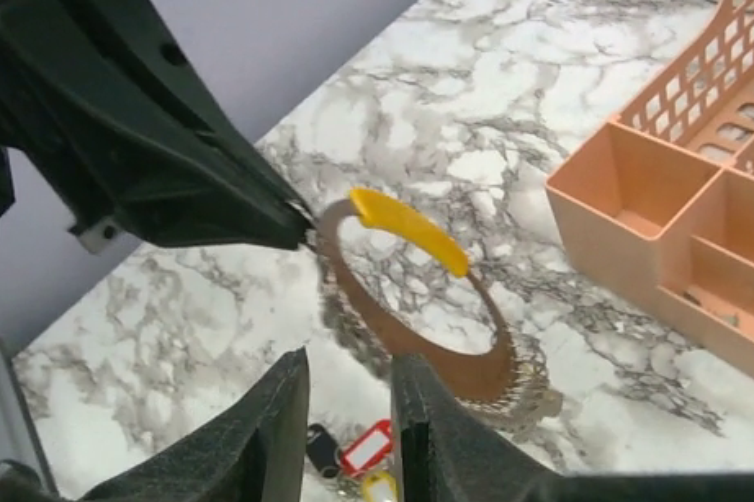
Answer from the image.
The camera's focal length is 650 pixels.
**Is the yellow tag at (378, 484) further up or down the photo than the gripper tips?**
Down.

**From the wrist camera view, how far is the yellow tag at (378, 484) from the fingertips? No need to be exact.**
Approximately 30 cm.

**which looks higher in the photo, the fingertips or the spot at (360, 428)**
The fingertips.

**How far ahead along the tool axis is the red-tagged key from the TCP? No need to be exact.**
Approximately 11 cm.

